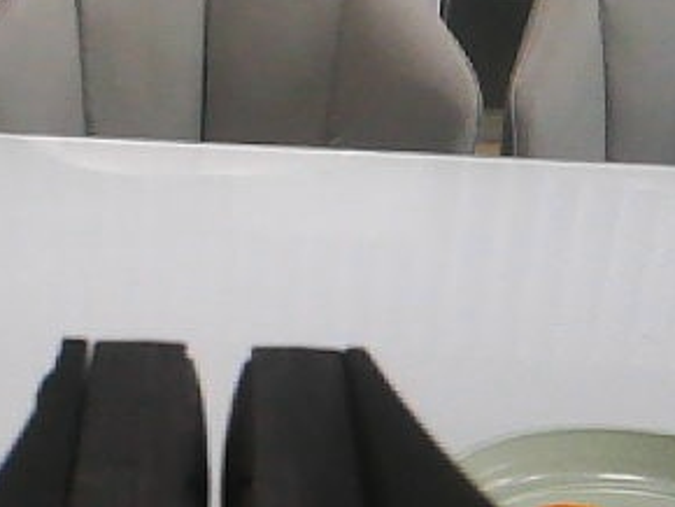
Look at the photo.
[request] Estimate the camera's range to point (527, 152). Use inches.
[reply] Maybe 43.2 in.
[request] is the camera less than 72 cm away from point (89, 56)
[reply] no
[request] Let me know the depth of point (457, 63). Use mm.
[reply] It's roughly 1077 mm from the lens.
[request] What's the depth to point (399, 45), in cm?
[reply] Approximately 108.5 cm.
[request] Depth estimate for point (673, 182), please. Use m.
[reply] 0.881 m, roughly.
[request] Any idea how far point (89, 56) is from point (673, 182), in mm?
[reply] I'd say 540 mm.
